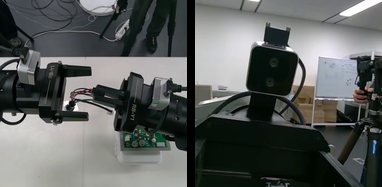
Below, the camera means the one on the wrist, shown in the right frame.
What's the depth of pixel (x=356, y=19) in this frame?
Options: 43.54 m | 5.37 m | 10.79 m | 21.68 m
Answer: 5.37 m
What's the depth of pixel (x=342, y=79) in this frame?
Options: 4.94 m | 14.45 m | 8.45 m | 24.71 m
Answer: 4.94 m
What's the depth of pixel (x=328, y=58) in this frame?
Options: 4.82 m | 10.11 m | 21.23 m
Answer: 4.82 m
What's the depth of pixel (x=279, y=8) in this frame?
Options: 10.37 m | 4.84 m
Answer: 4.84 m
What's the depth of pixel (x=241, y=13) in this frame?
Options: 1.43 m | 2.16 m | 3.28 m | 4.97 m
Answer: 4.97 m
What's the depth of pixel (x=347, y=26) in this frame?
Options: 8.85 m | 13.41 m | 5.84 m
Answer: 5.84 m
